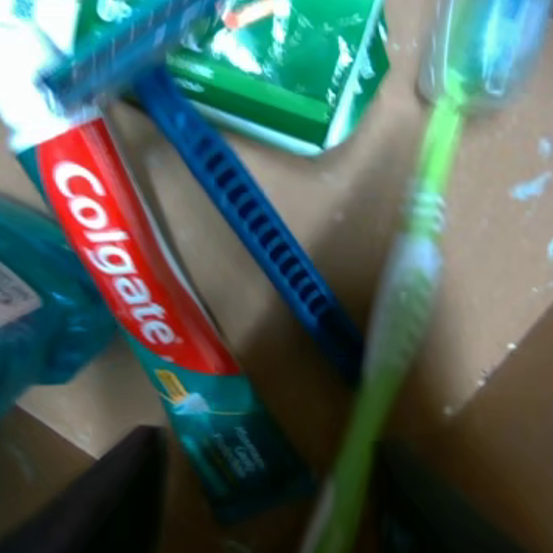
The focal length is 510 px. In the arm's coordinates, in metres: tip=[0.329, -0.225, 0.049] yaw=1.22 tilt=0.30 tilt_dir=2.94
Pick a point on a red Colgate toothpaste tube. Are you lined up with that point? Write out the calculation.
Red Colgate toothpaste tube: pixel (252, 469)
Where the gripper would land: (270, 359)
Offset right in the picture ~ -0.004 m
Offset up in the picture ~ -0.025 m
Picture right, in the arm's axes = (cos(yaw), sin(yaw)) = (cos(1.22), sin(1.22)) = (0.344, 0.939)
Picture up, in the arm's axes = (-sin(yaw), cos(yaw)) = (-0.939, 0.344)
Move = offset right * picture right + offset up * picture up = -0.004 * (0.344, 0.939) + (-0.025) * (-0.939, 0.344) = (0.022, -0.012) m
Goal = tip + move = (0.329, -0.225) + (0.022, -0.012) = (0.351, -0.237) m
Distance to move = sqrt(0.022**2 + (-0.012)**2) = 0.025 m
Lined up (within 0.02 m)? 0.025 >= 0.02, so no
